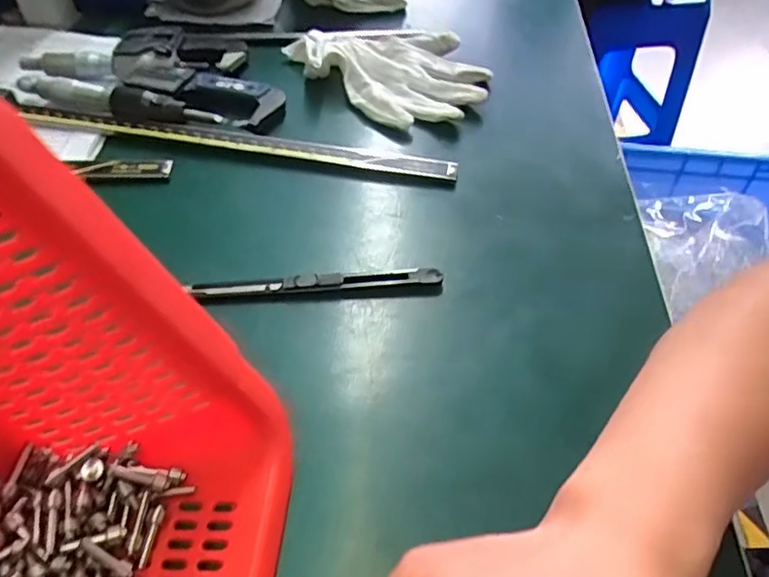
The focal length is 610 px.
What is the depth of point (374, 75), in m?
0.449
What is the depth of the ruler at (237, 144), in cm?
40.9
